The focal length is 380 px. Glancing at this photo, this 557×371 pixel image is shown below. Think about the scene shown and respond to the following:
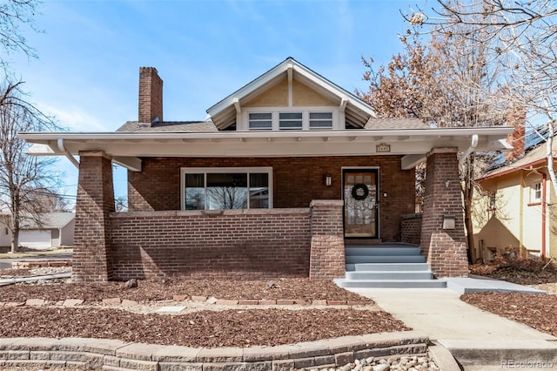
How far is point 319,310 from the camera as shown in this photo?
5.29 m

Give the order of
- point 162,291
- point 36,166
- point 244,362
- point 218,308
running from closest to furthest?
point 244,362 < point 218,308 < point 162,291 < point 36,166

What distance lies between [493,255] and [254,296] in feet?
39.7

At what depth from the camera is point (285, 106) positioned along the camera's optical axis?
1049 centimetres

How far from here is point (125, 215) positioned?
811cm

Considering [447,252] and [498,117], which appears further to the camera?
[498,117]

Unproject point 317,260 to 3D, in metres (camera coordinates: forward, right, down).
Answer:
(7.61, 0.77, 1.50)

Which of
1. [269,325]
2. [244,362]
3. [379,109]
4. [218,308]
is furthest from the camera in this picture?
[379,109]

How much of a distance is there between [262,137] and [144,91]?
5865 mm

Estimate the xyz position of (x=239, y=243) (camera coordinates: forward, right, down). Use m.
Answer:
(7.99, -0.81, 1.21)

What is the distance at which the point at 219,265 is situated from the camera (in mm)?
7980

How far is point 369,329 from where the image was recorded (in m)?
4.25

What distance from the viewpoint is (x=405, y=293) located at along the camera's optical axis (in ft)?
22.5

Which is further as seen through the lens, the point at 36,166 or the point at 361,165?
the point at 36,166

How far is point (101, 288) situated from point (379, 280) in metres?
5.27

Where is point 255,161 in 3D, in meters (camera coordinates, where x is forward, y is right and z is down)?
(10.31, -0.62, -0.65)

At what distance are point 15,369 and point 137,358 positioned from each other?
1.24 meters

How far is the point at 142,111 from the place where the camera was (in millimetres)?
11523

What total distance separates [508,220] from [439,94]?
5.44 m

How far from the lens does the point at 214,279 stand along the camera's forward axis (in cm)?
796

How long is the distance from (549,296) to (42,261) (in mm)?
13512

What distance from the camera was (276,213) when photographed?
8.01m

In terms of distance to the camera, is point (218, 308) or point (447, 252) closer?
point (218, 308)
